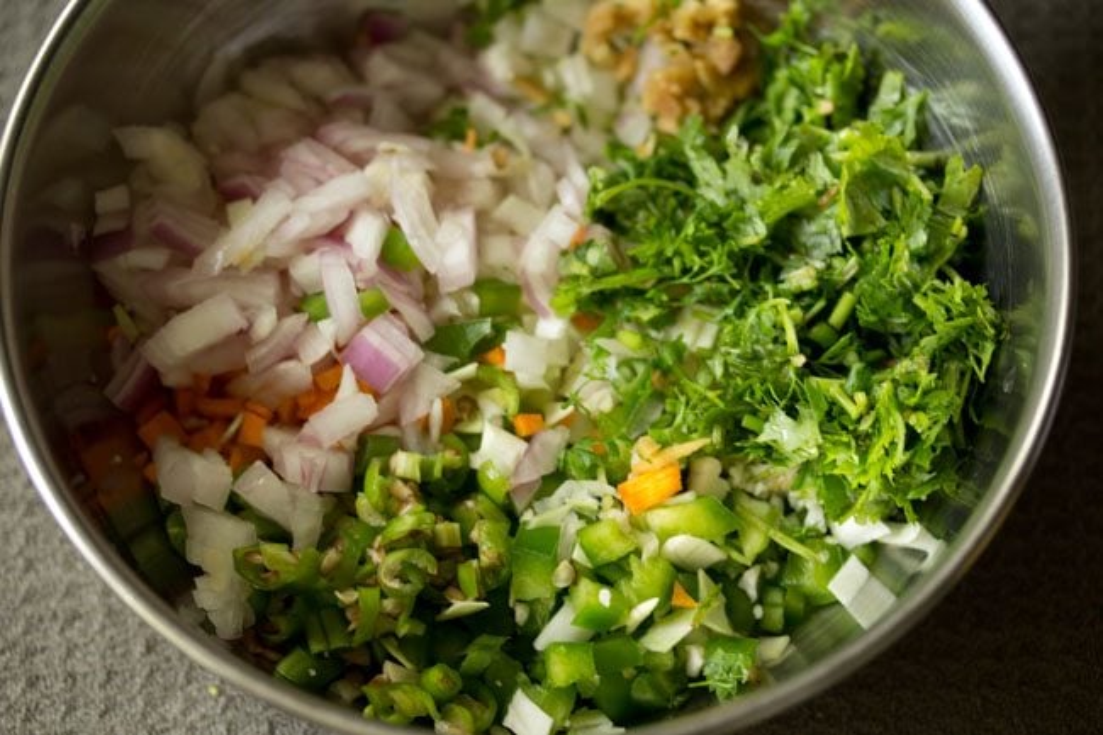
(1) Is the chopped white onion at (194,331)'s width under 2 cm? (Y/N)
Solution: Y
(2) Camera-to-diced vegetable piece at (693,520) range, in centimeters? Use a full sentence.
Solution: The picture puts the diced vegetable piece at (693,520) at a depth of 32.0 cm.
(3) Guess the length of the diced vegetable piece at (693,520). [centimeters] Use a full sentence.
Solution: Measured along its longest side, the diced vegetable piece at (693,520) is about 1.6 cm.
